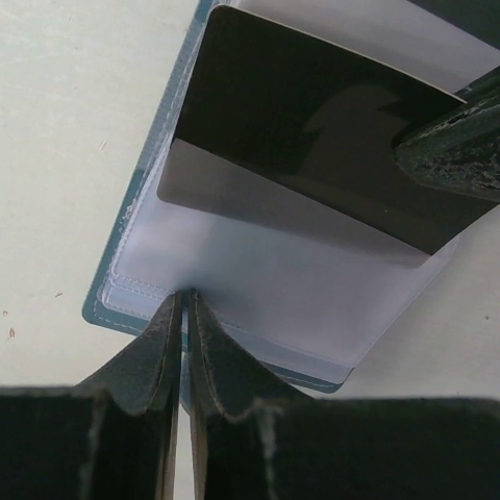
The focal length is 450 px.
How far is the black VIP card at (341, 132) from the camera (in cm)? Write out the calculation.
Physical span ≈ 4.1 cm
Endpoints: (312, 198), (374, 61)
Span in the image = sqrt((374 - 312)^2 + (198 - 61)^2) = 150 px
Distance from the camera = focal length * physical span / span in the image = 450 * 4.1 / 150 = 12.3 cm
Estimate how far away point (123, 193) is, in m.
0.137
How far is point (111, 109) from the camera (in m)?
0.125
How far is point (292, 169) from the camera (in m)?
0.129
